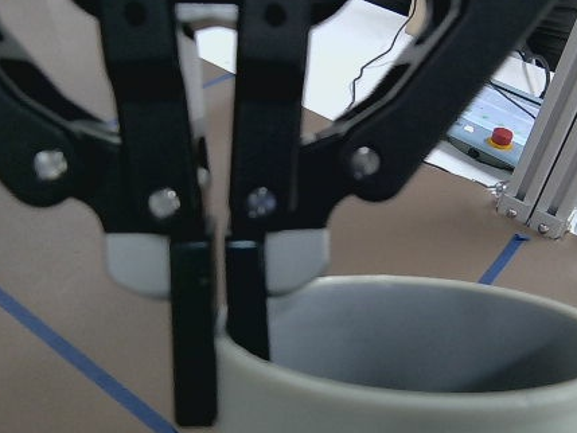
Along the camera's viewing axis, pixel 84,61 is 0.754 m out.
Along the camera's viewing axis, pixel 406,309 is 0.172 m out.
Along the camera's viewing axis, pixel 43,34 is 0.797 m out.
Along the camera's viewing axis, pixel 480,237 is 0.573 m out.
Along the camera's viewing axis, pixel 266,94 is 0.111 m out.
